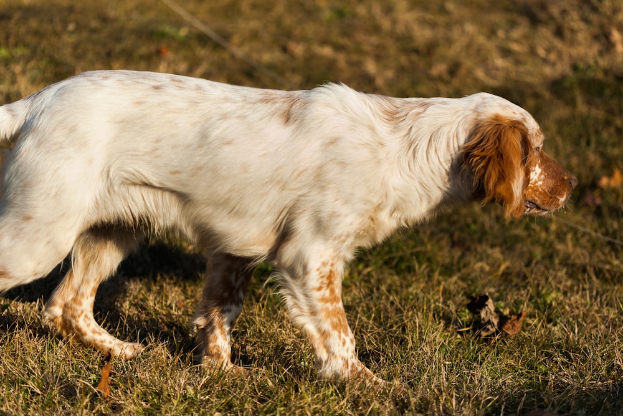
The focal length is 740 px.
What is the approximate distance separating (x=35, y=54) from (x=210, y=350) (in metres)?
3.98

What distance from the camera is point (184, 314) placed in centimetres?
369

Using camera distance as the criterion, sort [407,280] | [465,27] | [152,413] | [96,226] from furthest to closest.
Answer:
[465,27]
[407,280]
[96,226]
[152,413]

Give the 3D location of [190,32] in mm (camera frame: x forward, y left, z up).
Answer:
(7230, 1189, 1724)

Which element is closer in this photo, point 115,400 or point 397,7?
point 115,400

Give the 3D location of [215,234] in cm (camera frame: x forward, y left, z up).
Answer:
(309, 40, -11)

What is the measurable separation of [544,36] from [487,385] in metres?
5.32

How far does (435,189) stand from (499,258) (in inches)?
62.7

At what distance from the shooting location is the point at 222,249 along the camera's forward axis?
315 centimetres

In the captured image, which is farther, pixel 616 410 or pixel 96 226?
pixel 96 226

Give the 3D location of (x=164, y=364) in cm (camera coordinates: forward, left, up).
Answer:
(286, 57, -61)

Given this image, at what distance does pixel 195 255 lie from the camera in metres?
4.32

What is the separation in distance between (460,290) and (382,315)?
1.99ft

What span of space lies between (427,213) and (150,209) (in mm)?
1165

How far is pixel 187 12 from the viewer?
26.1ft

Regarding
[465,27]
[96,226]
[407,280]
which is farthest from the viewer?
[465,27]

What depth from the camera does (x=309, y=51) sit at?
7.15 metres

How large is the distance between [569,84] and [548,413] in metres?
4.64

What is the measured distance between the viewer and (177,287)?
3959mm

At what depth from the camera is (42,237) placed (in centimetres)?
283

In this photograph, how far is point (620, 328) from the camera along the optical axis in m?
3.51

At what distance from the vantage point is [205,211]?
9.96 feet

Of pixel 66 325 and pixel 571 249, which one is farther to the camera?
pixel 571 249
